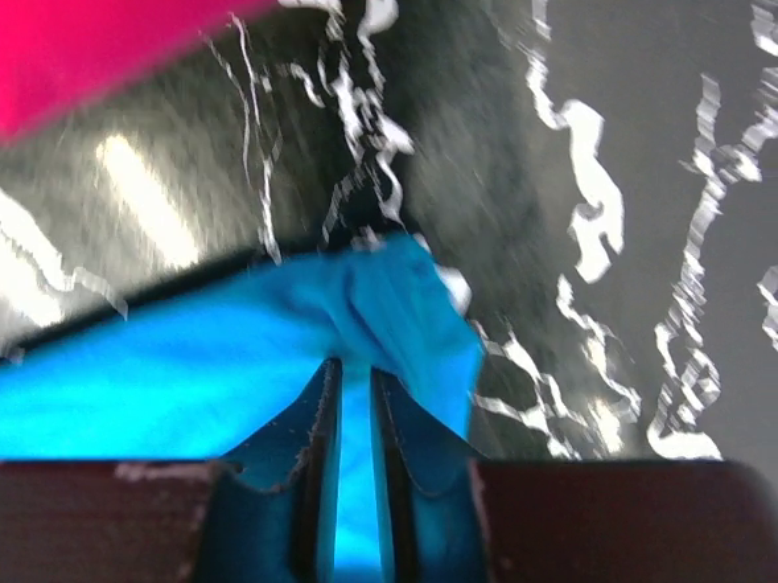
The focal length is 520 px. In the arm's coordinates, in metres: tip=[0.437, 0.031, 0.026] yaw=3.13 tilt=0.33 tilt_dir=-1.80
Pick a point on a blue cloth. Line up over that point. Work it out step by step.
Blue cloth: pixel (177, 382)
Where the gripper would land: (353, 360)
Error right in the picture ~ -0.052 m
Error up in the picture ~ -0.004 m
Picture right, in the arm's axes = (cos(yaw), sin(yaw)) = (cos(3.13), sin(3.13)) = (-1.000, 0.012)
Picture up, in the arm's axes = (-sin(yaw), cos(yaw)) = (-0.012, -1.000)
Move = error right * picture right + error up * picture up = -0.052 * (-1.000, 0.012) + (-0.004) * (-0.012, -1.000) = (0.052, 0.003) m
Target = tip + move = (0.437, 0.031) + (0.052, 0.003) = (0.489, 0.034) m
Distance to move = sqrt(0.052**2 + 0.003**2) = 0.052 m
Already lined up (within 0.02 m)? 0.052 >= 0.02, so no
